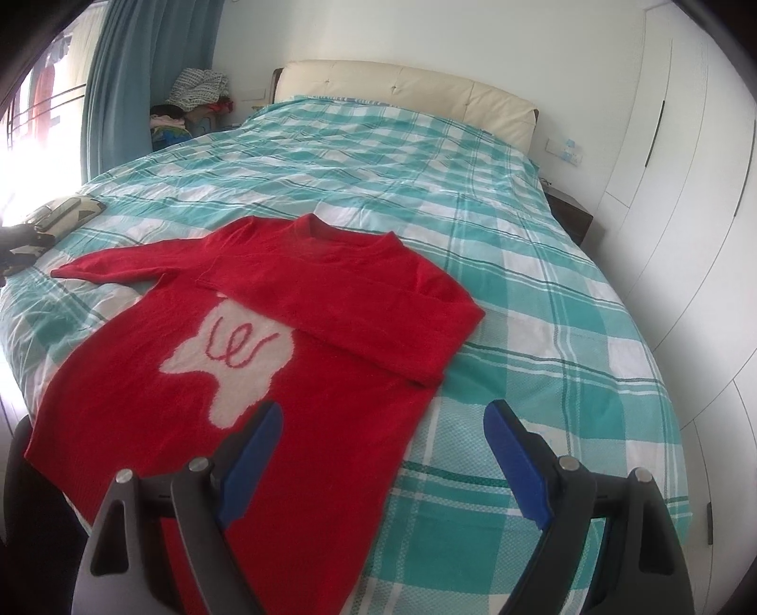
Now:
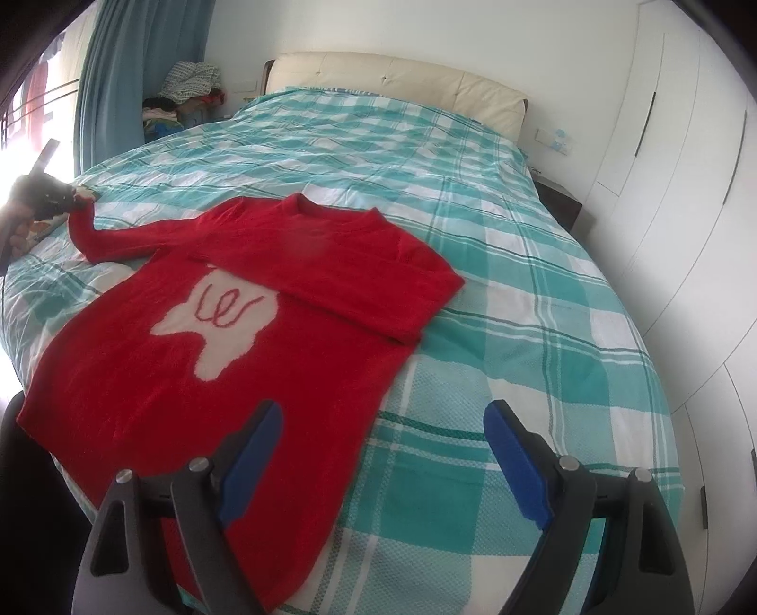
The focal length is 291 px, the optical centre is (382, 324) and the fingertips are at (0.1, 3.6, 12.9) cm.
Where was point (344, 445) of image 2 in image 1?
[368, 496]
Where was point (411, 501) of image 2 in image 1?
[434, 549]
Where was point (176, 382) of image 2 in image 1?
[190, 428]
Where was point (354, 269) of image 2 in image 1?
[371, 302]
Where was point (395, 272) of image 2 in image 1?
[414, 305]
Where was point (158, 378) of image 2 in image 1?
[170, 422]
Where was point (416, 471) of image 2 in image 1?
[439, 520]
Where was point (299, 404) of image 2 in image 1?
[320, 455]
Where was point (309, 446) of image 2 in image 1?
[333, 499]
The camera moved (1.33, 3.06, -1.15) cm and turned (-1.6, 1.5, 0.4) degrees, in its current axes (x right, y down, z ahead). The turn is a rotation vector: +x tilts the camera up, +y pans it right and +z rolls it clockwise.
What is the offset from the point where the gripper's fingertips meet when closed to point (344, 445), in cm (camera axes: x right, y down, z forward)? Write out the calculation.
In image 1: (368, 496)
Lens distortion: too large to triangulate
Depth: about 19.0 cm
Right of the camera: about -2.7 cm
Down from the camera: about 8.4 cm
From the fingertips = (right, down, depth) - fingertips = (-2.7, 8.4, 19.0) - (0.1, 3.6, 12.9) = (-2.8, 4.8, 6.1) cm
Is that point where the fingertips would close? no
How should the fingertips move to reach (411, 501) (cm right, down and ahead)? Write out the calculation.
In image 1: (434, 549)
Lens distortion: too large to triangulate
Depth: about 17.6 cm
Right of the camera: about 2.0 cm
Down from the camera: about 12.4 cm
From the fingertips = (right, down, depth) - fingertips = (2.0, 12.4, 17.6) - (0.1, 3.6, 12.9) = (1.9, 8.8, 4.7) cm
Is that point where the fingertips would close? no
